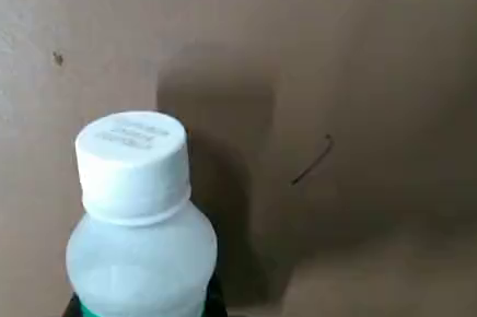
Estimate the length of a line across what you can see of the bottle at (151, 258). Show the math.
Actual size ≈ 4.4 cm
Endpoints: (66, 258), (214, 258)
Size in pixels = 214 - 66 = 148 px
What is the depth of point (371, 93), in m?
0.121
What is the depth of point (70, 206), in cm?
15.8
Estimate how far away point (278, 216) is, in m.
0.146
